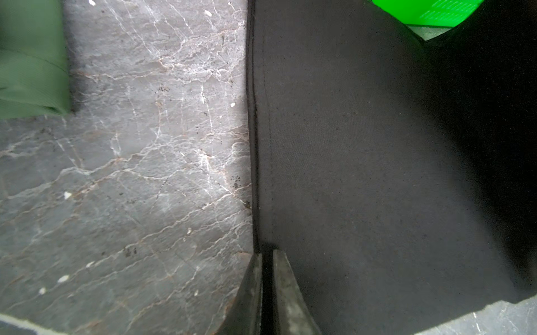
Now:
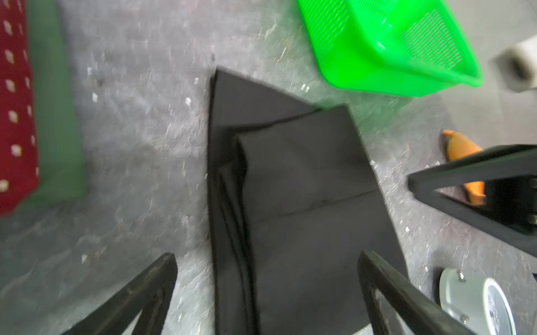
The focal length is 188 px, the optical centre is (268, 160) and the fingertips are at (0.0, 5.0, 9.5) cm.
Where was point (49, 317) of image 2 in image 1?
[17, 269]
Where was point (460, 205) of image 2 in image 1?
out of view
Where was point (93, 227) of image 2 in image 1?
[81, 158]
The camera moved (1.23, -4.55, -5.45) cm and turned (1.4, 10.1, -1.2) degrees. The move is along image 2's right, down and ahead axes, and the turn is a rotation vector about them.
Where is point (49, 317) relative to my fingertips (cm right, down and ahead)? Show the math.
Match in image 1: (17, 269)
Lens distortion: small
With the camera's turn undone = (17, 269) rotated by (-1.4, -10.1, 1.2) degrees = (-116, 306)
Disparity in x = -116 - 49 = -165 px
Pixels from centre = -116 - 268 = -384 px
Depth = (focal length * move right - pixels from centre * move ahead) / disparity = (188 * 1.23 - (-384) * (-5.45)) / (-165) = (231.24 - 2092.8) / (-165) = -1861.56 / (-165) = 11.3 cm
Right of the camera ≈ -13.1 cm
Down from the camera ≈ 8.9 cm
From the fingertips = (right, down, depth) - fingertips = (-13.1, 8.9, 11.3) - (0.0, 5.0, 9.5) = (-13.1, 3.9, 1.8) cm
Would closing now pinch that exact spot? no
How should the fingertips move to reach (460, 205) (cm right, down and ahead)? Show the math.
Match in image 1: out of view, so can't triangulate
Depth ≈ 13.4 cm
Right of the camera = (x - centre x) * depth / focal length = (460 - 268) * 13.4 / 188 = 13.7 cm
Down from the camera = (y - centre y) * depth / focal length = (205 - 160) * 13.4 / 188 = 3.2 cm
From the fingertips = (right, down, depth) - fingertips = (13.7, 3.2, 13.4) - (0.0, 5.0, 9.5) = (13.7, -1.8, 3.9) cm
Would closing now pinch that exact spot? no
